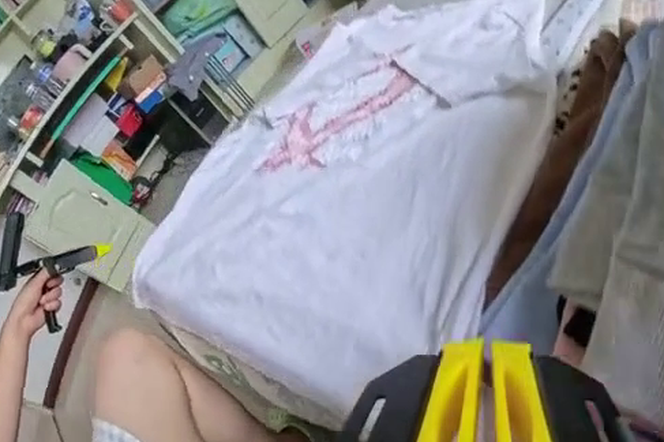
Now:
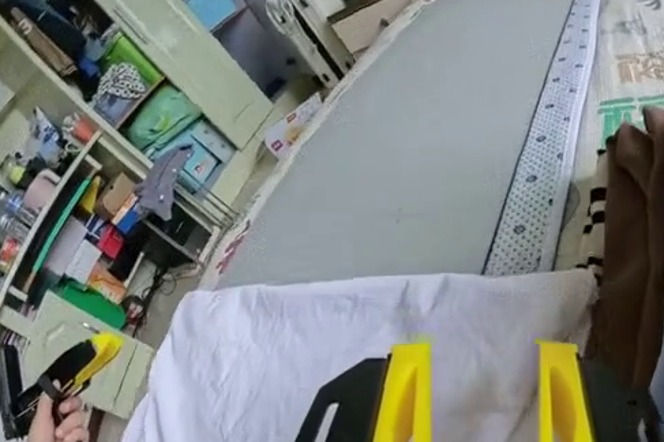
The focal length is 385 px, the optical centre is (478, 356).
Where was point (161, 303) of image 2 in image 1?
[168, 185]
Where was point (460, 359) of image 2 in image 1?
[466, 146]
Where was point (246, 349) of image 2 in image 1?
[287, 155]
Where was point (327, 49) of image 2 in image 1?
out of view
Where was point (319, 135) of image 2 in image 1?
[368, 21]
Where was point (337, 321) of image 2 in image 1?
[373, 130]
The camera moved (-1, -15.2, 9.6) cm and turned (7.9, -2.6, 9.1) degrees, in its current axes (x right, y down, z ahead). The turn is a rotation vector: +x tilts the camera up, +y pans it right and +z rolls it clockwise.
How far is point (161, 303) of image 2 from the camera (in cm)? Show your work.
Match in image 1: (168, 185)
Lens distortion: too large to triangulate
Estimated depth: about 175.5 cm
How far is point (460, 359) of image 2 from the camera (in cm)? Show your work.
Match in image 1: (466, 146)
Lens distortion: too large to triangulate
Estimated depth: about 26.9 cm
